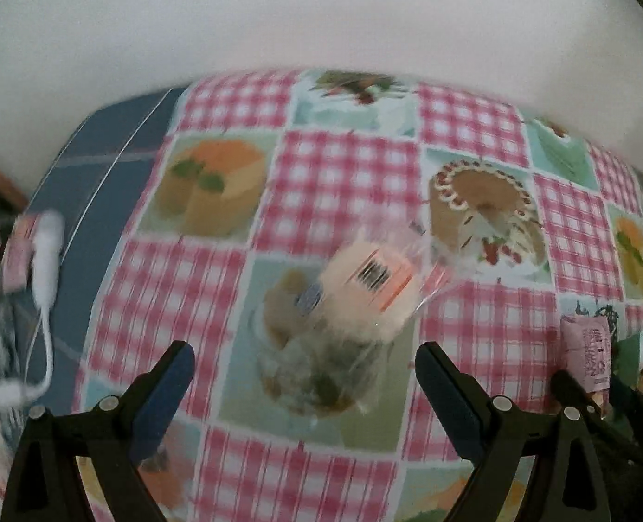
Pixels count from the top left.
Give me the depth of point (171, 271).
19.8 cm
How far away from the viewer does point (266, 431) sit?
14.9 cm
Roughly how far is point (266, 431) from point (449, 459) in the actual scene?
11.8 cm
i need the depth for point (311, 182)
22.3 cm
